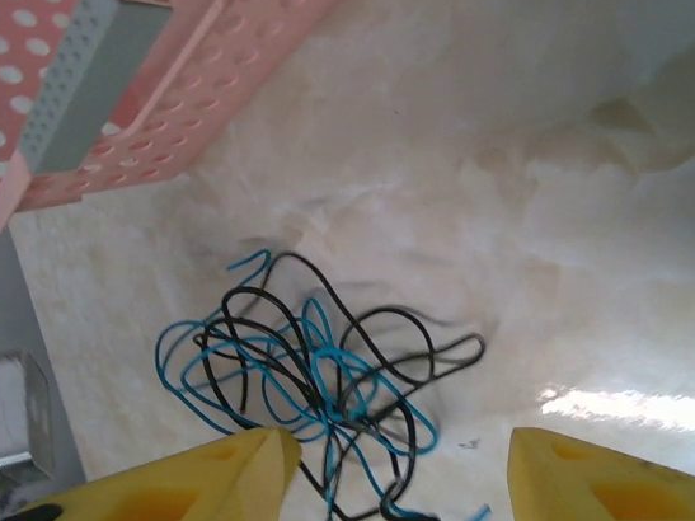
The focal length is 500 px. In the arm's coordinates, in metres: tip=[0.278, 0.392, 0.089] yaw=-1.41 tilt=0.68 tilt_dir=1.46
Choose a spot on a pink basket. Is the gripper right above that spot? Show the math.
Pink basket: pixel (244, 6)
Going straight down, the gripper lands at: (550, 323)
Gap right in the picture ≈ -0.077 m
Gap up in the picture ≈ 0.091 m
Picture right, in the arm's axes = (cos(yaw), sin(yaw)) = (cos(-1.41), sin(-1.41)) = (0.160, -0.987)
Picture up, in the arm's axes = (-sin(yaw), cos(yaw)) = (0.987, 0.160)
Move = gap right × picture right + gap up × picture up = -0.077 × (0.160, -0.987) + 0.091 × (0.987, 0.160) = (0.077, 0.091) m
Goal = tip + move = (0.278, 0.392) + (0.077, 0.091) = (0.355, 0.483) m
Distance to move = √(0.077² + 0.091²) = 0.119 m
Lined up (within 0.02 m)? 0.119 ≥ 0.02, so no
